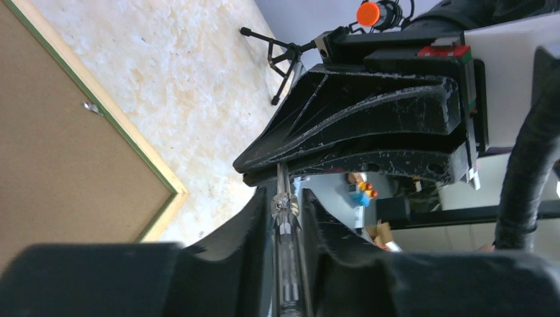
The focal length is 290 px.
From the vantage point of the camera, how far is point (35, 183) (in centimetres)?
24.7

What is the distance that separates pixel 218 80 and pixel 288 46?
196 mm

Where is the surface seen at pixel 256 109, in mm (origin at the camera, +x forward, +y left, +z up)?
(599, 59, 103)

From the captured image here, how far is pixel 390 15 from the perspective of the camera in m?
0.493

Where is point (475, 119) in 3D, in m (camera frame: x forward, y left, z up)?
(0.132, -0.089, 0.018)

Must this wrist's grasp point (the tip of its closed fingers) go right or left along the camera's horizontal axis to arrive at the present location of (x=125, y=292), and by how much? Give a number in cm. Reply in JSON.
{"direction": "left", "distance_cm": 1.7}

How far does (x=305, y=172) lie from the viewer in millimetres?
167

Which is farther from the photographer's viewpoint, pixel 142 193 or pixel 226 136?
pixel 226 136

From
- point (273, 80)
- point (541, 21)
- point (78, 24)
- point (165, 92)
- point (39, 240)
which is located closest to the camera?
point (541, 21)

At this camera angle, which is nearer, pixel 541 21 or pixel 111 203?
pixel 541 21

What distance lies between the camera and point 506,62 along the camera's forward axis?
0.112m

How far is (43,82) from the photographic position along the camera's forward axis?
266 mm

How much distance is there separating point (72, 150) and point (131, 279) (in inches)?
12.29

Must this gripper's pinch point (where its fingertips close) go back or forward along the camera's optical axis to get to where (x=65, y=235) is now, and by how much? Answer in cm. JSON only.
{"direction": "forward", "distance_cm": 11.0}

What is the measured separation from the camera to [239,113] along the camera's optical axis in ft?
1.783

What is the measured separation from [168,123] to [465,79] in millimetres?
369

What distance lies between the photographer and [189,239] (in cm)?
38.9

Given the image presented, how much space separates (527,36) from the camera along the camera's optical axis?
0.105 metres

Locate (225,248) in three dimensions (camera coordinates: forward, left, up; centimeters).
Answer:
(7.4, 1.5, -2.3)

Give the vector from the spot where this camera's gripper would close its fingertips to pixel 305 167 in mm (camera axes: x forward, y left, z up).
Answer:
(13, -12, 14)

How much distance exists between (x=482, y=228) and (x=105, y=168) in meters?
4.254

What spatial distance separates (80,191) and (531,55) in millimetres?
346

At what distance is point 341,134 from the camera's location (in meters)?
0.147

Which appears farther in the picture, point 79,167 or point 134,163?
point 134,163

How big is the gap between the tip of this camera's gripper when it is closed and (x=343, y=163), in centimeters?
3.8

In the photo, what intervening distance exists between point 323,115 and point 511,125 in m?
0.089

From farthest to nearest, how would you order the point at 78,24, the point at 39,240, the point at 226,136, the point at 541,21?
the point at 226,136 → the point at 78,24 → the point at 39,240 → the point at 541,21
